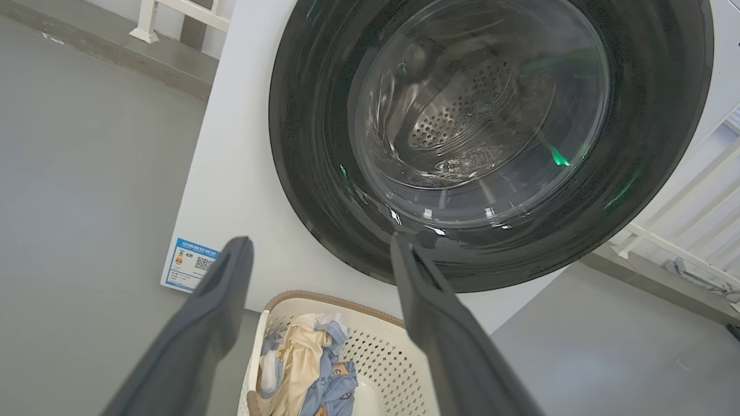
i need the depth for the point at <43, 394>
A) 39.0 centimetres
B) 24.1 centimetres
C) 14.9 centimetres
=> A
i need the depth for the point at <729, 334>
A) 185.8 centimetres
B) 821.9 centimetres
C) 88.4 centimetres
D) 390.8 centimetres
=> A
i need the depth for the point at <422, 339>
A) 14.1 centimetres
B) 5.7 centimetres
C) 8.9 centimetres
=> C
i need the depth for the point at <507, 127>
A) 86.7 centimetres
B) 48.6 centimetres
=> B
i need the depth for the point at <171, 192>
A) 73.0 centimetres
B) 103.7 centimetres
C) 209.6 centimetres
D) 147.4 centimetres
=> A
i need the depth for the point at <314, 249>
A) 29.8 centimetres
B) 53.4 centimetres
C) 95.6 centimetres
D) 171.2 centimetres
=> B
Not the pixel distance, the real one: how far is the point at <314, 249> from the point at <422, 339>?
A) 45.5 centimetres
B) 22.5 centimetres
C) 11.1 centimetres
=> A
